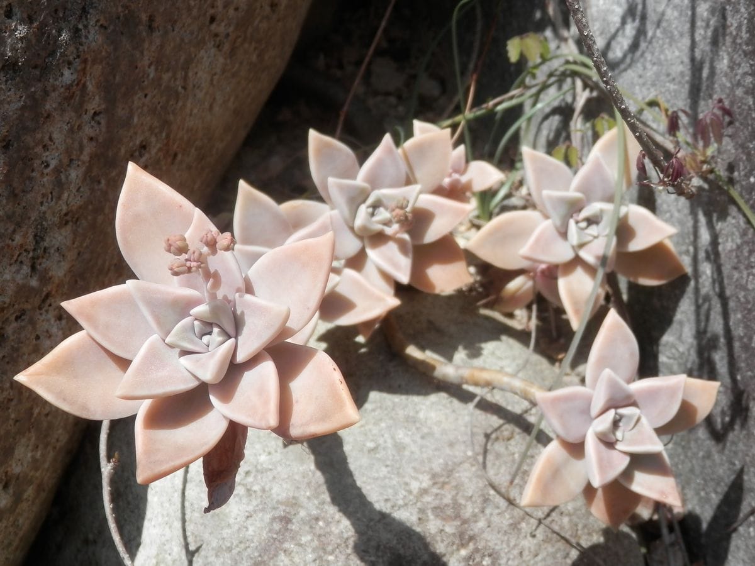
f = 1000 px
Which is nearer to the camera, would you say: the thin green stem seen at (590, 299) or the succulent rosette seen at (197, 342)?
The succulent rosette
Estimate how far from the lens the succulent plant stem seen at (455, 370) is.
15.1 in
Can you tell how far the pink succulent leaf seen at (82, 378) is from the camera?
11.8 in
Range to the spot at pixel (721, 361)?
14.5 in
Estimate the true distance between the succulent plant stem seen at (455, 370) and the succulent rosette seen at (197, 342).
4.6 in
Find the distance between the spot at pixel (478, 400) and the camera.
15.4 in
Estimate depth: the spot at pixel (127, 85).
13.7 in
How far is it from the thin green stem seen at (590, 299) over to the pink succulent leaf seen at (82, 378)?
7.2 in
